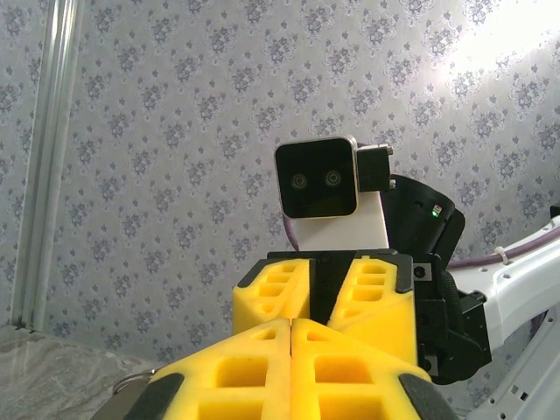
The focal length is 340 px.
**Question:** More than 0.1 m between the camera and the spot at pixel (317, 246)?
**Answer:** yes

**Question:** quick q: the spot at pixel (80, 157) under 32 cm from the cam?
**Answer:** no

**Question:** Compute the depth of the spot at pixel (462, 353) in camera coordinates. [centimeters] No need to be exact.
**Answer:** ~25 cm

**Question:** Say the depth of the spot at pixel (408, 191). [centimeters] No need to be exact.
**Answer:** ~24 cm

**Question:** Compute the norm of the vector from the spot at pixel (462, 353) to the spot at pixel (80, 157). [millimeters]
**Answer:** ~736 mm

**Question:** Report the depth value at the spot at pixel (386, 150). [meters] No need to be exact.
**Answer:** ~0.18 m

